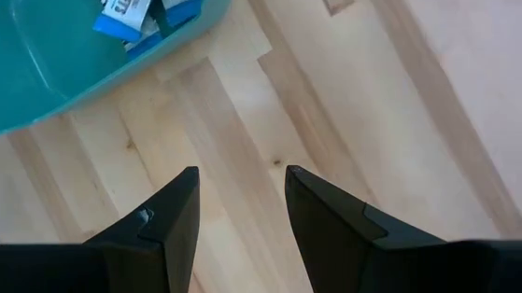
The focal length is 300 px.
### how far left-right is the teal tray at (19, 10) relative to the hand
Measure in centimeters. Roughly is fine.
left: 18 centimetres

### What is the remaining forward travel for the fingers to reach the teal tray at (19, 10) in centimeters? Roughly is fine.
18 centimetres

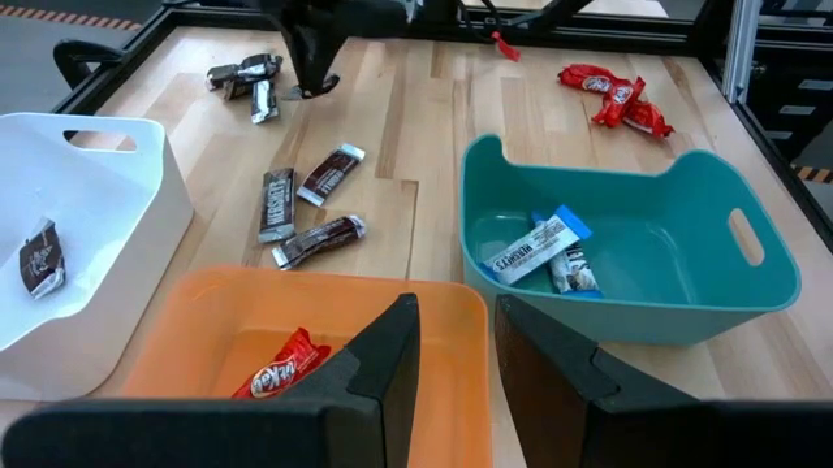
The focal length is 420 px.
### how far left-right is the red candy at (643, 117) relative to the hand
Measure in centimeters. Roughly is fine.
right: 23 centimetres

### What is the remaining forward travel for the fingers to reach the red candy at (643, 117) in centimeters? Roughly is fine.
37 centimetres

